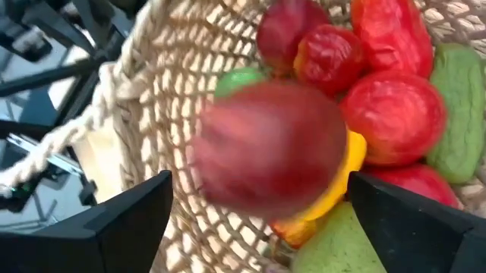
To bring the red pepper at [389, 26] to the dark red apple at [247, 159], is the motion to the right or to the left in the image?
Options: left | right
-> left
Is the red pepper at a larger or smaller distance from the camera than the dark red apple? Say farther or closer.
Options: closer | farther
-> farther
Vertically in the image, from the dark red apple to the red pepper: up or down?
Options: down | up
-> up
